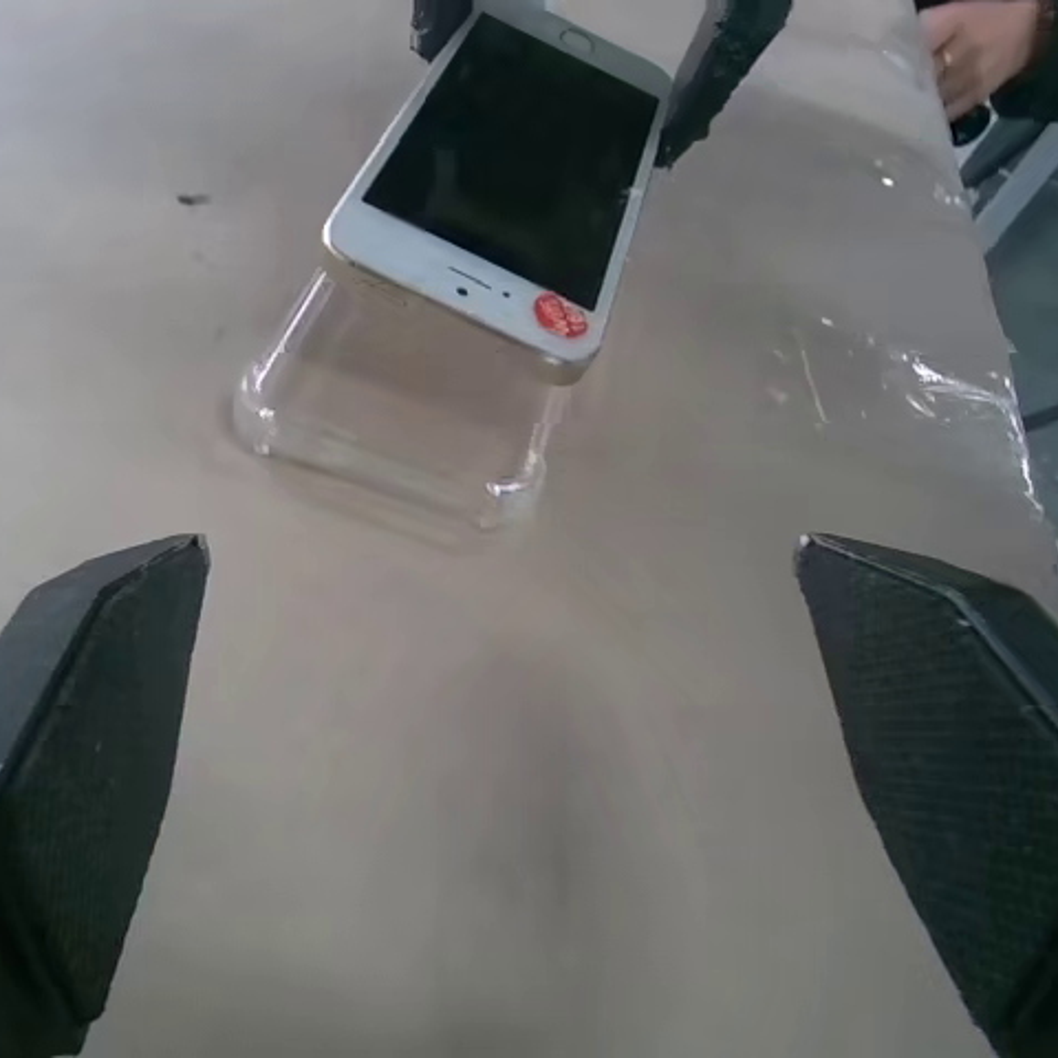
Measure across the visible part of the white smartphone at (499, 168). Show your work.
True size ≈ 5.5 cm
Edges: (399, 116), (631, 236)
Size in the image = √((631 - 399)² + (236 - 116)²) = 261 px
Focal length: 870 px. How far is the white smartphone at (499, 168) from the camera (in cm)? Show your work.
Distance from the camera = focal length × true size / size in the image = 870 × 5.5 / 261 = 18.3 cm
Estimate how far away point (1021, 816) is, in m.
0.063
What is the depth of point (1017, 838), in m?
0.064
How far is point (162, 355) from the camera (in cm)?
17.4
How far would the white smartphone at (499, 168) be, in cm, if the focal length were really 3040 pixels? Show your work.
Distance from the camera = focal length × true size / size in the image = 3040 × 5.5 / 261 = 64.1 cm
